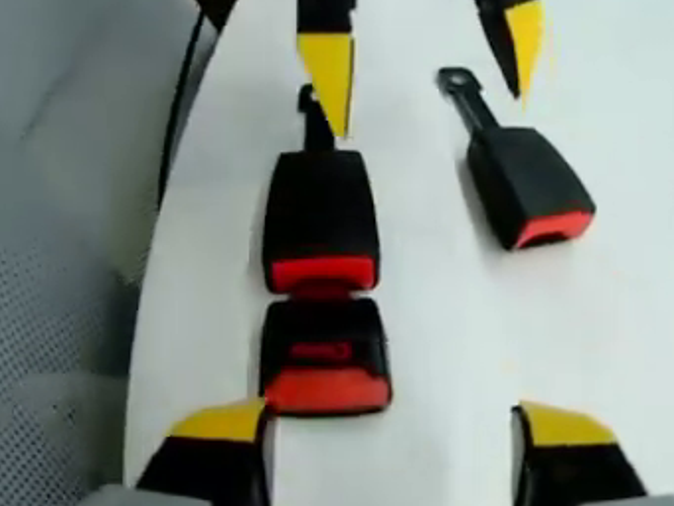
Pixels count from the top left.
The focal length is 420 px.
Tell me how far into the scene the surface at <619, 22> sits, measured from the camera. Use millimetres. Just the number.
370
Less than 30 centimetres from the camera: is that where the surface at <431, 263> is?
yep
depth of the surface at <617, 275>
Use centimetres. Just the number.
19.5
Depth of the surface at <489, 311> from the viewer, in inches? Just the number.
7.4
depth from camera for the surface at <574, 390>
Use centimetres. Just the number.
16.6
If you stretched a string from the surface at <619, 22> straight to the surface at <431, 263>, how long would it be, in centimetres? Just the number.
44.7
